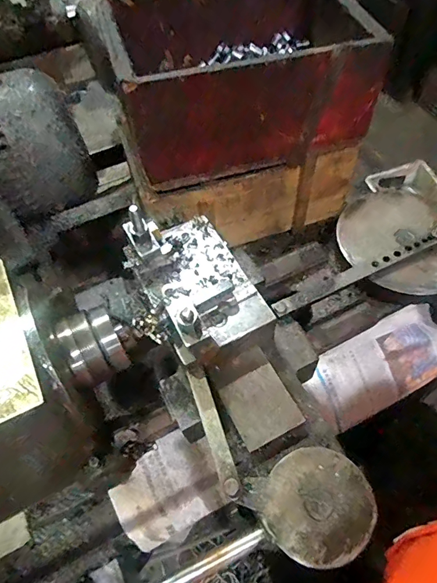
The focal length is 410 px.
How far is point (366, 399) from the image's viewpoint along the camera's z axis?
58.7cm

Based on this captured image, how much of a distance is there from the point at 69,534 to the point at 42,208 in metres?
0.45

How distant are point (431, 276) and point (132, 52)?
555 mm

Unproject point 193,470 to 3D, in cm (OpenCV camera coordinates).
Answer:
(-3.3, 24.1, 53.8)

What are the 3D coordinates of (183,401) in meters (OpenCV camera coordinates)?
(-0.039, 0.124, 0.456)

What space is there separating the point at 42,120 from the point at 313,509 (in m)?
0.55

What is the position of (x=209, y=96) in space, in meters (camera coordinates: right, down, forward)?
(-0.010, -0.238, 0.514)

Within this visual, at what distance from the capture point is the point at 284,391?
436 millimetres

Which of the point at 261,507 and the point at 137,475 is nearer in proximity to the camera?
the point at 261,507

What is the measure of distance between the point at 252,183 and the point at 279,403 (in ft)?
1.18

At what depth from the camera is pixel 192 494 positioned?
0.54 m

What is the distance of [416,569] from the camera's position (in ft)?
1.13

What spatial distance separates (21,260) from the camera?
57.3 cm

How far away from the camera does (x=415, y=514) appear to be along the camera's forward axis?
556mm

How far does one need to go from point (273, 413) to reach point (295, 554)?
5.09 inches

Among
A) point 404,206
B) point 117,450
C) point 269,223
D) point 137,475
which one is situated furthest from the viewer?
point 269,223

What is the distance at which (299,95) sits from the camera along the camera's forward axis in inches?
20.58

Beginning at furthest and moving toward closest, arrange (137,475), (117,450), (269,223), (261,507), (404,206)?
(269,223)
(404,206)
(137,475)
(117,450)
(261,507)

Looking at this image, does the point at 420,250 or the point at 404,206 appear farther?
the point at 404,206

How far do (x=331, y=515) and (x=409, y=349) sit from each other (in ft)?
1.08

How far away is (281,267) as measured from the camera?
570mm

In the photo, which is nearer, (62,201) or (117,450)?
(117,450)

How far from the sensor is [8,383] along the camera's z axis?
0.32 meters
